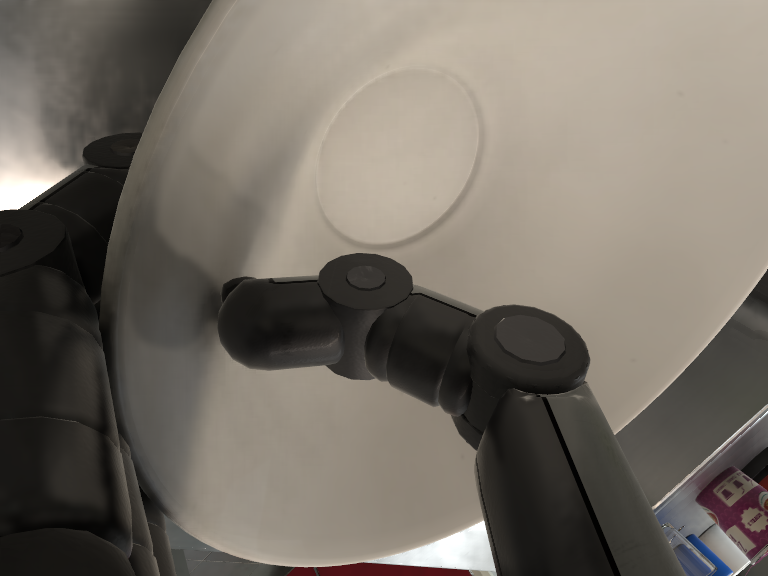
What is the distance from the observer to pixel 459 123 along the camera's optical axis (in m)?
0.176

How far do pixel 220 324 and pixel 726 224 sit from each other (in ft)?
0.514

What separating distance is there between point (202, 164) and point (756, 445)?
3.683 ft

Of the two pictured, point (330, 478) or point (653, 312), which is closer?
point (330, 478)

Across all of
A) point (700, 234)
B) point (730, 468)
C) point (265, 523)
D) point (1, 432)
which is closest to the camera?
point (1, 432)

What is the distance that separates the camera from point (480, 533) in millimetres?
472

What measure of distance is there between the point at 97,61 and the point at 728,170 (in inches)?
6.99

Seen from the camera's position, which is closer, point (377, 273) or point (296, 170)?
point (377, 273)

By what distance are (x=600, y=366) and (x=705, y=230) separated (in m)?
0.057

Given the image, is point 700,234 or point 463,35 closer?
point 463,35

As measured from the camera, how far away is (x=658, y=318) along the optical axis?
18.4 centimetres

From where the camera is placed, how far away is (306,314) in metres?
0.101

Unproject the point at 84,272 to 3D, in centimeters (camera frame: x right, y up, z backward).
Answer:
(-4.4, 0.2, -7.8)

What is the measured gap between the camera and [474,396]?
9.5 centimetres

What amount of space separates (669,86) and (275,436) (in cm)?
14.5

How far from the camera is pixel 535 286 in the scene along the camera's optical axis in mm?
194

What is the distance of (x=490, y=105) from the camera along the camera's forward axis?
172 millimetres

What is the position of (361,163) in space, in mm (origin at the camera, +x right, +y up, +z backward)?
(-7, 39, -166)

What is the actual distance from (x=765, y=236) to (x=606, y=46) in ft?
0.258

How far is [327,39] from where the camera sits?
0.100 meters

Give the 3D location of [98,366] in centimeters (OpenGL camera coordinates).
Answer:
(-3.3, -0.9, -6.2)

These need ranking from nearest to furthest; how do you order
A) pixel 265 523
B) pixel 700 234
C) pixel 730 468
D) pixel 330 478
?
pixel 265 523 → pixel 330 478 → pixel 700 234 → pixel 730 468

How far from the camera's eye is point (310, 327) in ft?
0.330
